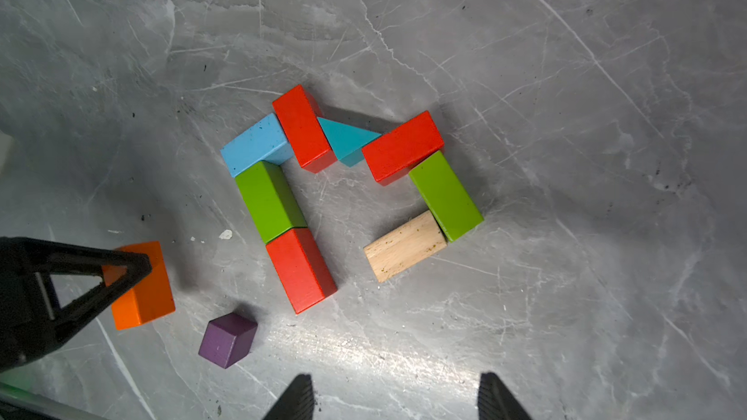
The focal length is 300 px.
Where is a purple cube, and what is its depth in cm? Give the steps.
Location: (230, 332)
Edge pixels: (206, 330), (249, 349)
Size in the image = √((249 − 206)² + (349 − 330)²) = 47 px
True size ≈ 4.0 cm
Depth = focal length × true size ÷ size in the image = 300 × 4.0 ÷ 47 = 25.5 cm
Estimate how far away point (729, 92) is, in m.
0.23
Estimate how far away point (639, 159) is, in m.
0.23
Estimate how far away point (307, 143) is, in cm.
24.9
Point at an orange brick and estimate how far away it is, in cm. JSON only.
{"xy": [145, 302], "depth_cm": 24.3}
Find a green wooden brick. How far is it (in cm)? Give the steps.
Location: (444, 193)
Edge pixels: (422, 161), (467, 231)
Size in the image = √((467 − 422)² + (231 − 161)²) = 83 px
True size ≈ 5.9 cm
Depth = focal length × true size ÷ size in the image = 300 × 5.9 ÷ 83 = 21.3 cm
